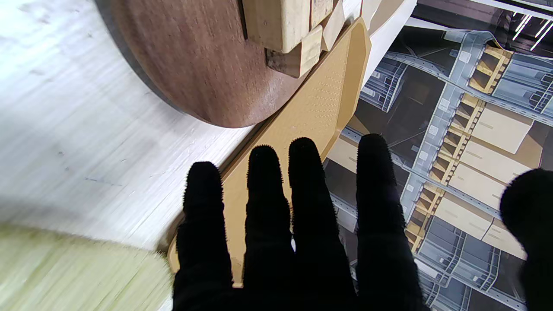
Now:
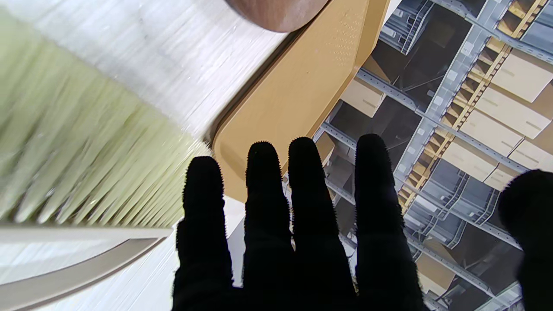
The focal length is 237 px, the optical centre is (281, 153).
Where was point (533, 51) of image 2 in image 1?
[506, 105]
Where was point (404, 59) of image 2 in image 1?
[386, 116]
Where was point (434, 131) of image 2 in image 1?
[424, 187]
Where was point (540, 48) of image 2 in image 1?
[512, 102]
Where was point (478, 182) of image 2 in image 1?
[476, 240]
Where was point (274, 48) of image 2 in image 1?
[242, 137]
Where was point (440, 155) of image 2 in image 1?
[433, 212]
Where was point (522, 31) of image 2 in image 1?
[492, 87]
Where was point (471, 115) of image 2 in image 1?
[458, 169]
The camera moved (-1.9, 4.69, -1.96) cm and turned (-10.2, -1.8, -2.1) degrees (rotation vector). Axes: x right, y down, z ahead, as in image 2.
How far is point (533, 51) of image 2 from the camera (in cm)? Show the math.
Match in image 1: (506, 105)
Lens distortion: too large to triangulate
Depth ≈ 53.0 cm
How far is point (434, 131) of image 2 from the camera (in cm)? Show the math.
Match in image 1: (424, 187)
Lens distortion: small
Without the rotation = (424, 187) rotated by (10.2, 1.8, 2.1) degrees = (432, 150)
Shift in y = 150 − 131 = 19 px
Pixels from centre = 150 − 153 = -3 px
Depth = (focal length × move down − pixels from centre × move ahead) / shift = (237 × 4.69 − (-3) × (-1.96)) / 19 = (1111.53 − 5.88) / 19 = 1105.65 / 19 = 58.2 cm
